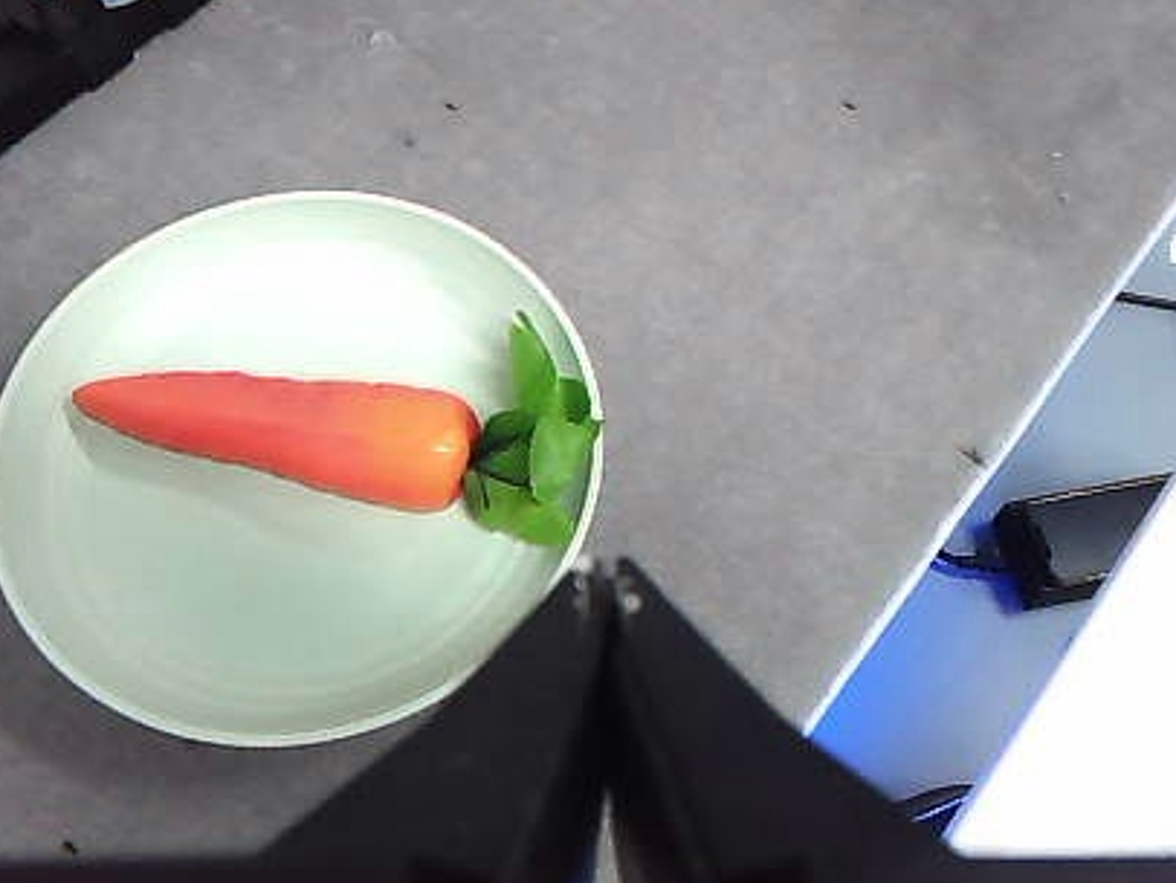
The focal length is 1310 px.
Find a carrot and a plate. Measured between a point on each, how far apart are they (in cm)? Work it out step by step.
Carrot: pixel (386, 444), depth: about 43.4 cm
Plate: pixel (238, 609), depth: about 43.4 cm
Gap across the image: about 7.3 cm
Depth gap = 43.4 - 43.4 = 0.0 cm
Total distance = sqrt(gap across the image^2 + depth gap^2) = sqrt(7.3^2 + 0.0^2) = 7.3 cm
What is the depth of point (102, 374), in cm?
46.5
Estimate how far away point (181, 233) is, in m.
0.479
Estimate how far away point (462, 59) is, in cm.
55.5
